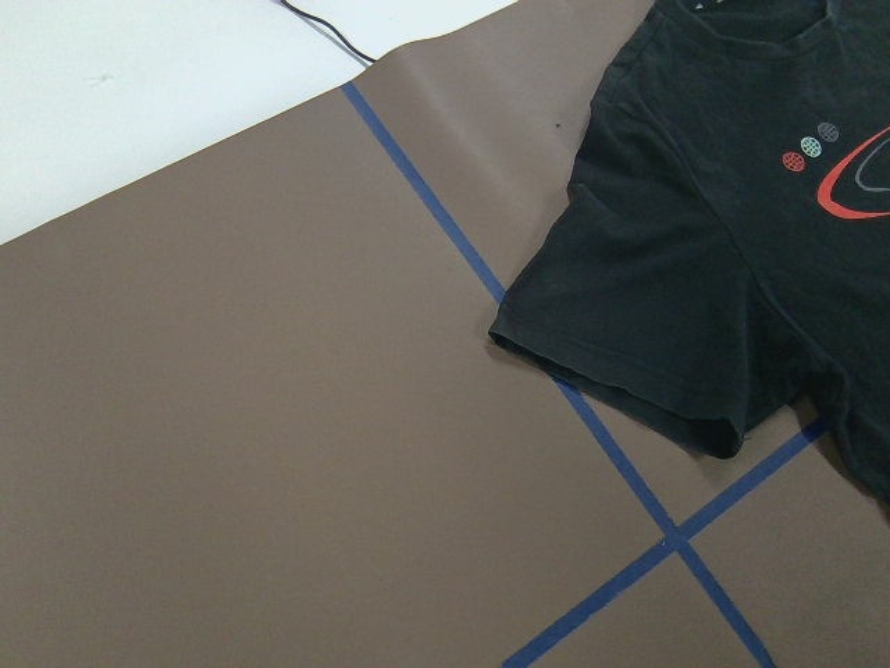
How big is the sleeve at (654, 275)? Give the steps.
Real span ≈ 18.9 cm
Endpoints: (556, 222), (803, 356)
Apparent span = sqrt((803 - 556)^2 + (356 - 222)^2) = 281 px
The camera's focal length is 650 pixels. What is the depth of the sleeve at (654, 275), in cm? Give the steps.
Depth = focal length * real span / apparent span = 650 * 18.9 / 281 = 43.7 cm
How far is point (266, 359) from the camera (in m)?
0.422
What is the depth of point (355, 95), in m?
0.494
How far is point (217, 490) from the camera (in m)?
0.393
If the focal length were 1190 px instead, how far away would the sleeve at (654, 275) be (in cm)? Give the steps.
Depth = focal length * real span / apparent span = 1190 * 18.9 / 281 = 80.0 cm
